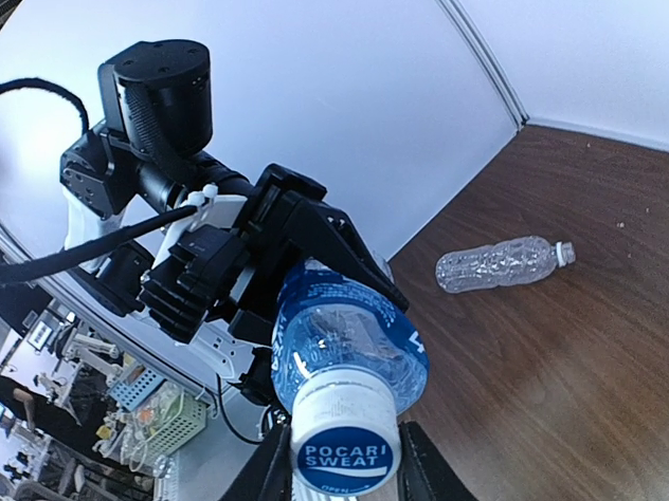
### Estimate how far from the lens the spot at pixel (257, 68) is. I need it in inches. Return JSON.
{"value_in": 22.9}

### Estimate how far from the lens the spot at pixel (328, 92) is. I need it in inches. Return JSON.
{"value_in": 24.8}

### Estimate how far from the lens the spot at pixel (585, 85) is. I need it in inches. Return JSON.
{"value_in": 19.0}

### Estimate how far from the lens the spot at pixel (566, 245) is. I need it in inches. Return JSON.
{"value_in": 15.7}

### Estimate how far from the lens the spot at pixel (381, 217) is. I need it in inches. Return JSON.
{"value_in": 29.5}

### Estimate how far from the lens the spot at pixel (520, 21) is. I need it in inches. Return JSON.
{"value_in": 19.7}

